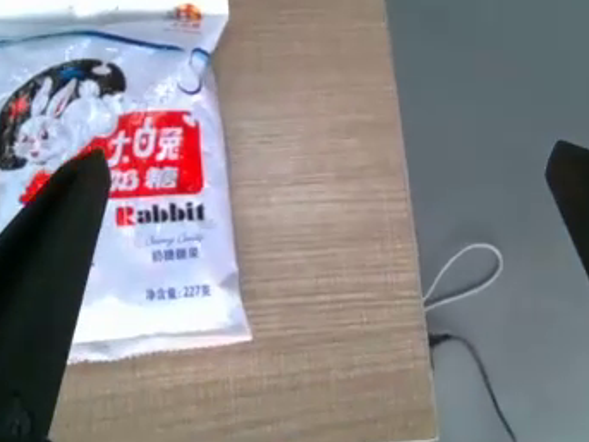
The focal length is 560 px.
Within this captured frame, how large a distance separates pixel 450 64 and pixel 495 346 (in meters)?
0.539

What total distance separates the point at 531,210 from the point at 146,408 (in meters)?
0.946

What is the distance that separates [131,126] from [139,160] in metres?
0.018

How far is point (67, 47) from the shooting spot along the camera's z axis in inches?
11.16

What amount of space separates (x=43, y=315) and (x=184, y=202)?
0.649 ft

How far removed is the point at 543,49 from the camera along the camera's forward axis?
110.0cm

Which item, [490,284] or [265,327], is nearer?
[265,327]

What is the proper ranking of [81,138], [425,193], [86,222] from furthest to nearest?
[425,193] > [81,138] > [86,222]

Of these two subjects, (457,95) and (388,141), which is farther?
(457,95)

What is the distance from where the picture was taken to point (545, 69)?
1.094 m

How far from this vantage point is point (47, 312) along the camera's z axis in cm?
8.8

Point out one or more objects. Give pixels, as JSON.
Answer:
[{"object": "thin pale cord", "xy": [462, 276]}]

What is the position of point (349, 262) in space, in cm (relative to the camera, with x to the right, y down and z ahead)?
(3.0, 2.2, 31.0)

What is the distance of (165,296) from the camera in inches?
10.91

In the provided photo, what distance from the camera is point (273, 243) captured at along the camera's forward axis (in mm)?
309

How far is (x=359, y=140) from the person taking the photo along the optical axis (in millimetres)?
324

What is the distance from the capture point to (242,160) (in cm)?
31.8

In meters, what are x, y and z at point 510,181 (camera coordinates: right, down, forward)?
(0.408, -0.075, 1.066)
